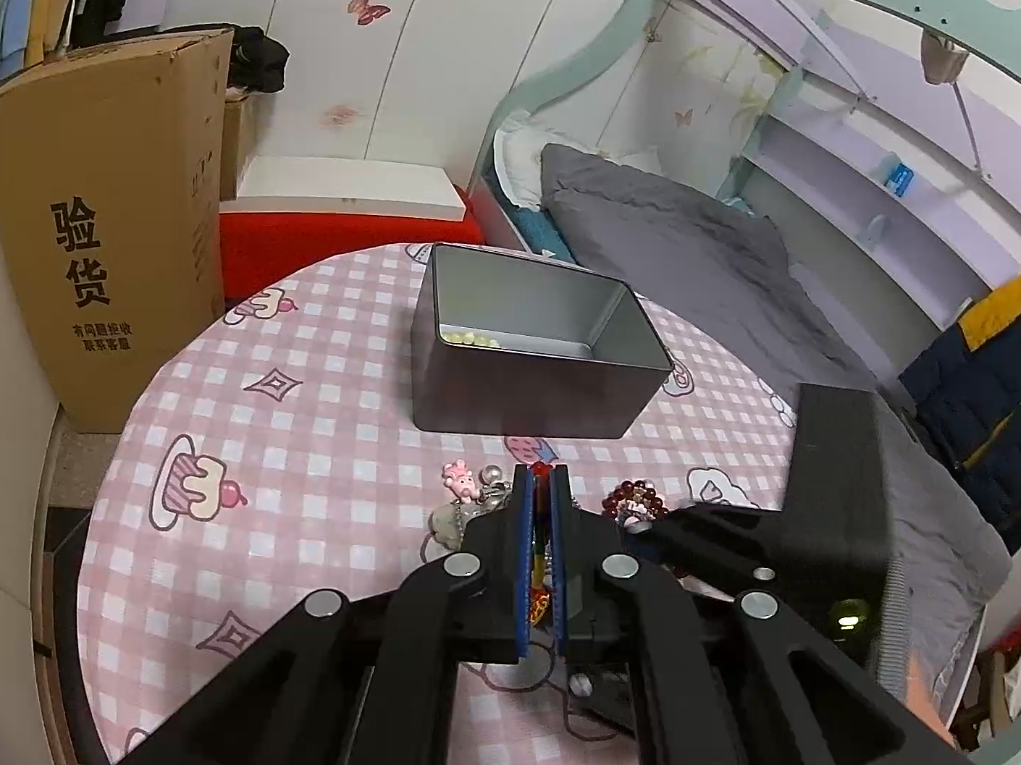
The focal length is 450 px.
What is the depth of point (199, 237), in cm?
62.3
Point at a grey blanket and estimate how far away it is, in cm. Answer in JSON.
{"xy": [709, 261], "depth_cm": 119.2}
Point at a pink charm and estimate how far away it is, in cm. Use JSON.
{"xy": [459, 480], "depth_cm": 22.5}
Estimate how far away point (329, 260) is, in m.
0.32
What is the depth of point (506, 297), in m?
0.31
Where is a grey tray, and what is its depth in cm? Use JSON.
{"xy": [580, 369], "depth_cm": 23.5}
